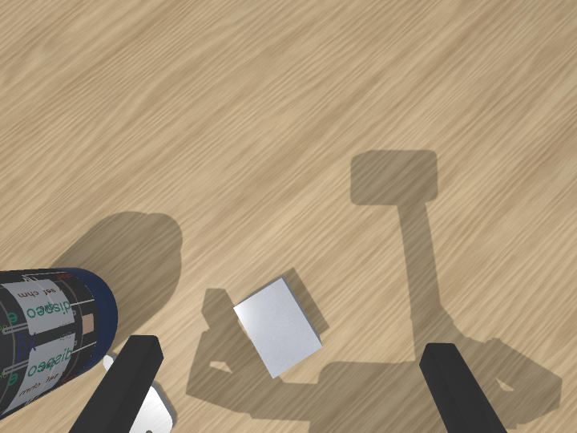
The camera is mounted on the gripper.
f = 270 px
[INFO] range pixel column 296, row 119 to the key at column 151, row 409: 17.8cm
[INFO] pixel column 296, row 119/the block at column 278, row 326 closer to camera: the block at column 278, row 326
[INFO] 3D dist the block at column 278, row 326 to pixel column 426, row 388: 8.7cm
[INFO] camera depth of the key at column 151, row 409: 14.2cm
